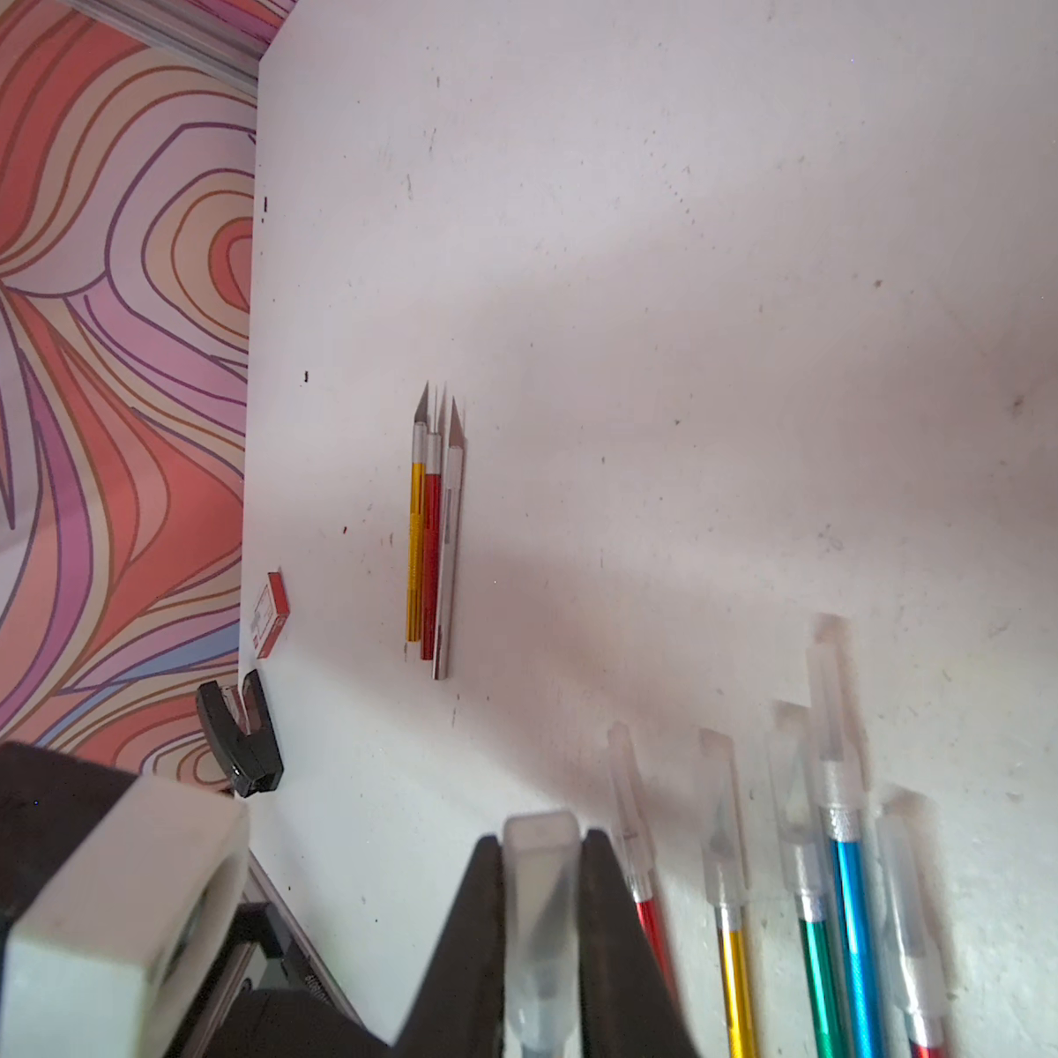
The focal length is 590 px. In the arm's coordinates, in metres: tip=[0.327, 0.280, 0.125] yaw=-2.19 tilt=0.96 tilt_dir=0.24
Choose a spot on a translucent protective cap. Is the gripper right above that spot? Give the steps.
Translucent protective cap: at (715, 795)
Spot straight below the gripper: (552, 866)
Error right in the picture ≈ -0.041 m (measured parallel to the ground, though from here the point appears right of the landing spot)
Error up in the picture ≈ -0.022 m (measured parallel to the ground, though from here the point appears above the landing spot)
Picture right, in the arm's axes = (cos(yaw), sin(yaw)) = (cos(-2.19), sin(-2.19)) = (-0.580, -0.814)
Picture up, in the arm's axes = (-sin(yaw), cos(yaw)) = (0.814, -0.580)
Move = error right × picture right + error up × picture up = -0.041 × (-0.580, -0.814) + (-0.022) × (0.814, -0.580) = (0.006, 0.046) m
Target = tip + move = (0.327, 0.280) + (0.006, 0.046) = (0.333, 0.326) m
Length of the move = √(0.006² + 0.046²) = 0.046 m
Lined up (within 0.02 m)? 0.046 ≥ 0.02, so no
